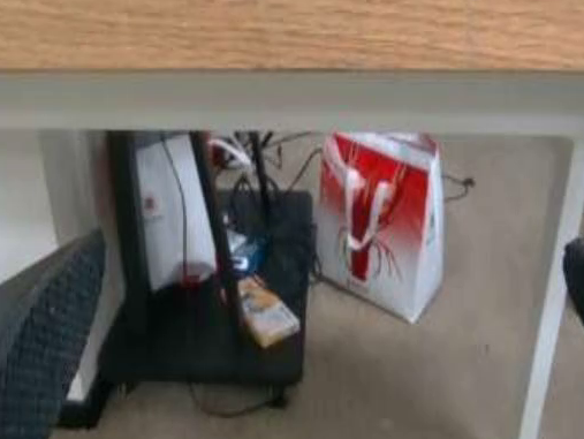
Point column 336, row 324 — depth?
Answer: 55.0 in.
At what distance from the camera does point column 119, row 157 appear?
Answer: 44.5 in.
How far is point column 282, row 342 from where the picture was taken?
Answer: 48.2 in.
Is point column 60, row 313 nearer to the camera than point column 17, row 58, or the other way round?
Answer: Point column 60, row 313.
